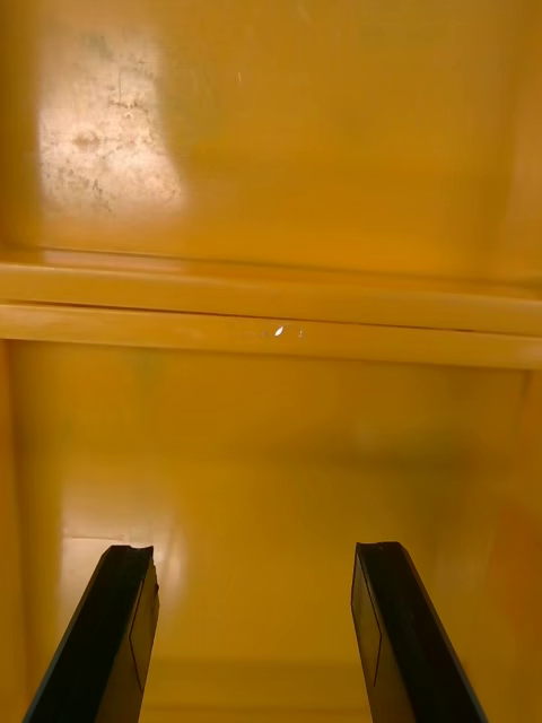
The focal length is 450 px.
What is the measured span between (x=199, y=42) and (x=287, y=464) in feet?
0.760

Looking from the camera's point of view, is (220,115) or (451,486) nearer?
(220,115)

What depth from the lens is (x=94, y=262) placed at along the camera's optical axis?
0.756ft

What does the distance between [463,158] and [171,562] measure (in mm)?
291

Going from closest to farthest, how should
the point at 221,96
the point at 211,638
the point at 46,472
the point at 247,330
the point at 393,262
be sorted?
the point at 247,330 → the point at 221,96 → the point at 393,262 → the point at 46,472 → the point at 211,638

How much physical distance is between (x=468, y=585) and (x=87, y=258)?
1.026ft

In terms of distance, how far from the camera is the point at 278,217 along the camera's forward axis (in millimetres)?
237

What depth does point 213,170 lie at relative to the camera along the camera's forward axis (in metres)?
0.231

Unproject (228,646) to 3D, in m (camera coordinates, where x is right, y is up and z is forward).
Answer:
(-0.021, -0.199, 0.296)

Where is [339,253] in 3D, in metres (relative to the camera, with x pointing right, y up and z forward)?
(0.043, 0.053, 0.242)

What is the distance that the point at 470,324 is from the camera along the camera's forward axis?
0.614ft

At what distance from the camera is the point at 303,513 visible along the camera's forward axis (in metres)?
0.276

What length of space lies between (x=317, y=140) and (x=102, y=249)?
0.417 ft

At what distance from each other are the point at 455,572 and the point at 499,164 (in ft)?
0.823

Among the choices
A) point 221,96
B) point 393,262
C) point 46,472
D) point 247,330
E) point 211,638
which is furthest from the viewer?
point 211,638

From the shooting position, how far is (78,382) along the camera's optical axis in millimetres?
253

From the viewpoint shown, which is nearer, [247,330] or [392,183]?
[247,330]

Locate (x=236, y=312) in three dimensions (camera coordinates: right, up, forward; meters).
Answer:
(-0.010, 0.016, 0.184)

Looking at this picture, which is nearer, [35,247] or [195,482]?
[35,247]

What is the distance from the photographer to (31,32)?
21.4cm

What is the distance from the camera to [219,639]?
11.60 inches

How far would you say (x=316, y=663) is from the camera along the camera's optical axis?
0.987ft

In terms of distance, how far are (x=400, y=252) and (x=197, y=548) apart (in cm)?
21.6
